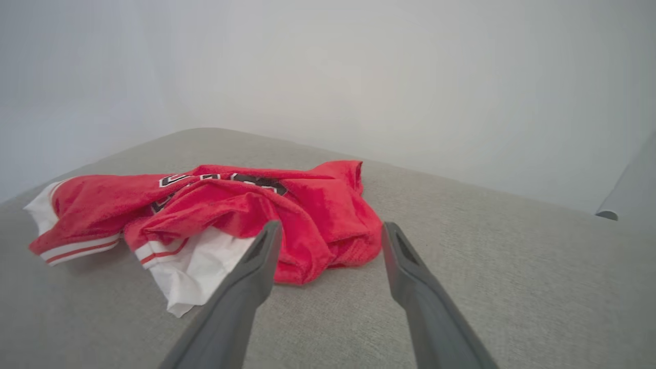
Find the depth of pixel (x=384, y=59). Measure in cm. Number only. Answer: 54
Find the depth of pixel (x=569, y=68). Measure in cm. Number only. Answer: 41
Find the depth of pixel (x=414, y=285). Measure in cm. Number only. Answer: 8
Find the depth of pixel (x=484, y=19). Measure in cm. Number only. Answer: 43
Find the depth of pixel (x=231, y=217). Measure in cm. Number only. Answer: 23
Find the depth of pixel (x=469, y=245). Measure in cm. Number only. Answer: 26
How much distance lies between pixel (x=484, y=73) and pixel (x=384, y=59), point to point (cm)? Number only. Answer: 20
Camera distance of pixel (x=484, y=73) (cm)? Number only. Answer: 47
